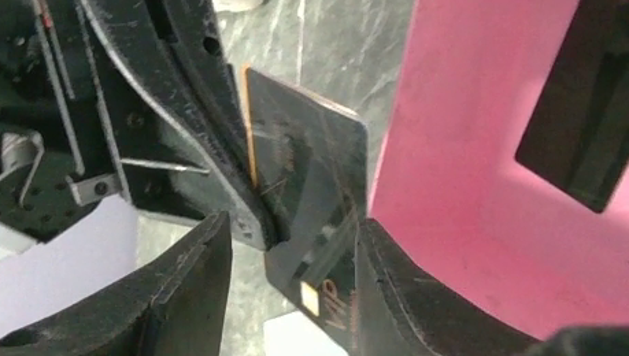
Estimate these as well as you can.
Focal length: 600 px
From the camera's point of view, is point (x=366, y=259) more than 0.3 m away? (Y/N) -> N
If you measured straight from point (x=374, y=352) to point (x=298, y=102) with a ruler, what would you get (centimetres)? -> 8.1
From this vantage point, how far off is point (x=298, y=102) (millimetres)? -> 162
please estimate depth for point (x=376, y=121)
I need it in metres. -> 0.398
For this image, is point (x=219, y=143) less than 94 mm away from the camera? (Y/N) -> N
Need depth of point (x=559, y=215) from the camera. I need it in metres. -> 0.268
